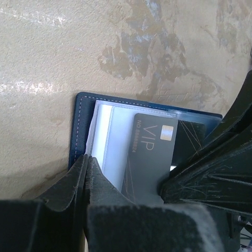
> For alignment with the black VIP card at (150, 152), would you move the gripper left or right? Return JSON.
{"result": "right"}
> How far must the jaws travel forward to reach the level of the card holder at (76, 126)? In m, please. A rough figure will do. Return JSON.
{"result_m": 0.02}
